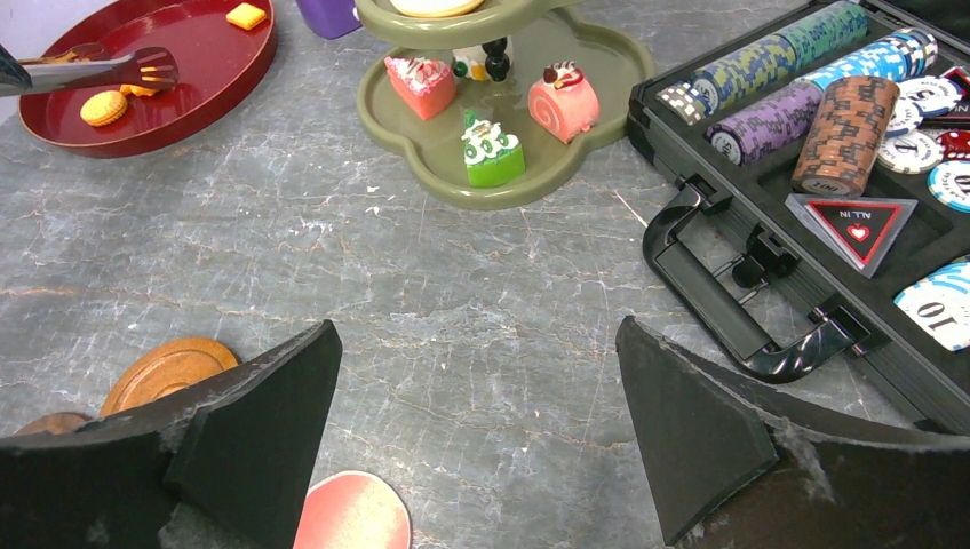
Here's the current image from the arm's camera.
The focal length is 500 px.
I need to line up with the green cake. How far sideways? Right by 1.0 cm.
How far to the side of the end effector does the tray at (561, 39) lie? Right by 8.0 cm.
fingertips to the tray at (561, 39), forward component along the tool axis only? Approx. 41.7 cm.
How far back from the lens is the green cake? Approx. 39.1 cm.
